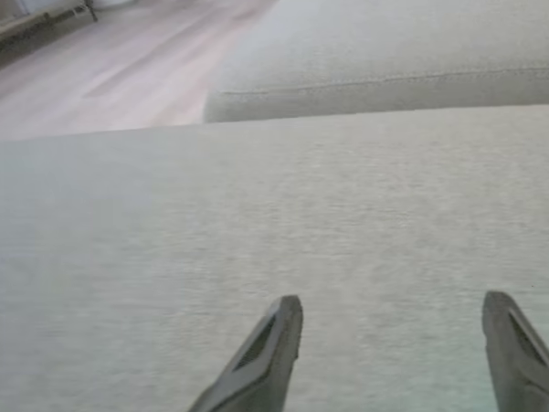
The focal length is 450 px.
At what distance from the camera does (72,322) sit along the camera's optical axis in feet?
0.64

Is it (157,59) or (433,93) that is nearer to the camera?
(433,93)

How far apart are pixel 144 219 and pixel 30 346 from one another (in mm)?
79

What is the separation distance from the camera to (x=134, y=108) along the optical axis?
1.61 meters

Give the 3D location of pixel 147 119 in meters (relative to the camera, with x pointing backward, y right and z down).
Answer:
(-1.509, -0.361, -0.249)

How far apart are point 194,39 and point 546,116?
208.5cm

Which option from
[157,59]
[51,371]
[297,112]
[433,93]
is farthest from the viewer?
[157,59]

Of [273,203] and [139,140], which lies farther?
[139,140]

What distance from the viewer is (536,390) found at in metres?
0.07

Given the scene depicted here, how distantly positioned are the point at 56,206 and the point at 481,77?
0.39 metres

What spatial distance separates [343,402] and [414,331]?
0.04m

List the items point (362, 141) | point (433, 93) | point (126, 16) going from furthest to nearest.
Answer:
point (126, 16), point (433, 93), point (362, 141)

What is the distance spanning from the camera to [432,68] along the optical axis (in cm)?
46.9

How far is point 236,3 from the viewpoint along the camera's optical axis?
8.884 ft

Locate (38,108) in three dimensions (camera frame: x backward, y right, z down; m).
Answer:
(-1.819, -0.784, -0.322)

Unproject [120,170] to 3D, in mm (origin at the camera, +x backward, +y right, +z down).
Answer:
(-313, -92, -20)

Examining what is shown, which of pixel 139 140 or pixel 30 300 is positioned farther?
pixel 139 140

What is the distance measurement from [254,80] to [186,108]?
40.00 inches

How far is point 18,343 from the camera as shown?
192 mm

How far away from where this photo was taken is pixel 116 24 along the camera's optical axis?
110.42 inches

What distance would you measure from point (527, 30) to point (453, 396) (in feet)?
1.56

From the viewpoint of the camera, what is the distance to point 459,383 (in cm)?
12.3

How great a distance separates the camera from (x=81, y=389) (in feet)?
0.53
